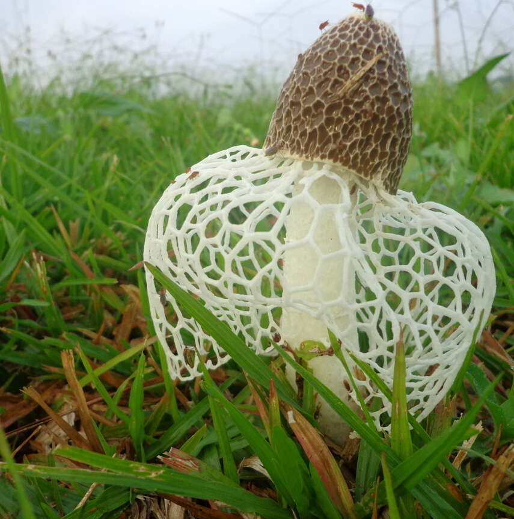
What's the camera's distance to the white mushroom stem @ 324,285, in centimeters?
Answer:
29.5 cm
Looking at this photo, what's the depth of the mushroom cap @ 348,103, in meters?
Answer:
0.266 m
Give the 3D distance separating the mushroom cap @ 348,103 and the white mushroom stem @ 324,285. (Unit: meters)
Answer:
0.071 m
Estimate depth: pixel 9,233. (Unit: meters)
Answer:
0.381 m
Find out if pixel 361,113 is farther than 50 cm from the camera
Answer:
No
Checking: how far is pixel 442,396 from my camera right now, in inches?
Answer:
11.0 in
